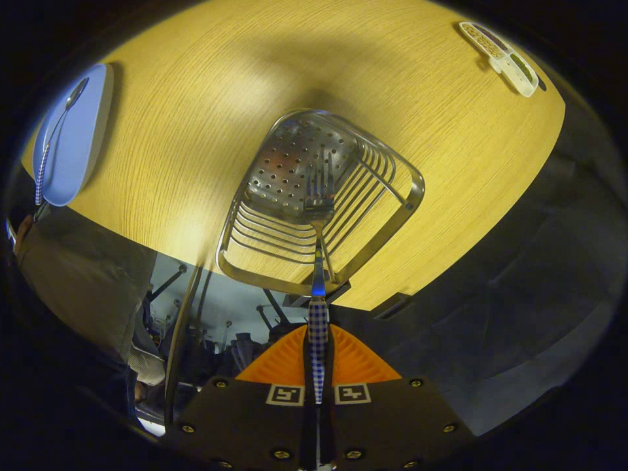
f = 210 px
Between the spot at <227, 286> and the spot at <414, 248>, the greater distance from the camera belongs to the spot at <227, 286>.
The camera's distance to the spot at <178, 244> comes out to 21.0 cm.
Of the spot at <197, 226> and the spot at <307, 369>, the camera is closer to the spot at <307, 369>.
